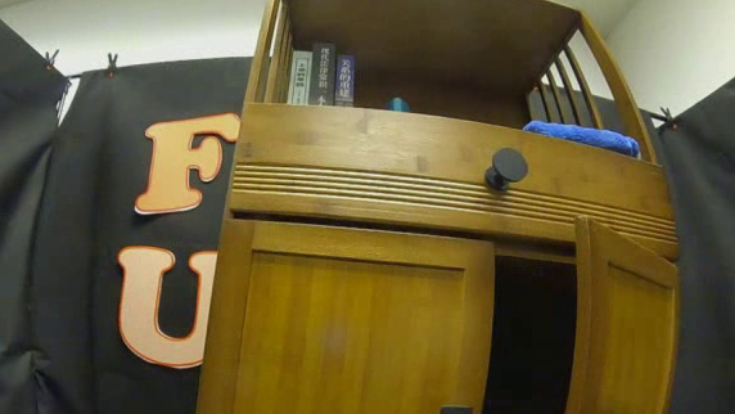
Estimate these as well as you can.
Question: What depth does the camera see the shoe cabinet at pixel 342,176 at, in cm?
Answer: around 41.8 cm

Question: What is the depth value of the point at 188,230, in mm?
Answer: around 890 mm

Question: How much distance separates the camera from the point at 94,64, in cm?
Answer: around 110.8 cm

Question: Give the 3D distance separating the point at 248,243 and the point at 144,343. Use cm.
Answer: around 65.2 cm

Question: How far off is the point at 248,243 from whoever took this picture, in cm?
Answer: around 37.5 cm

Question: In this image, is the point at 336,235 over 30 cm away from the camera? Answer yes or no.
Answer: yes

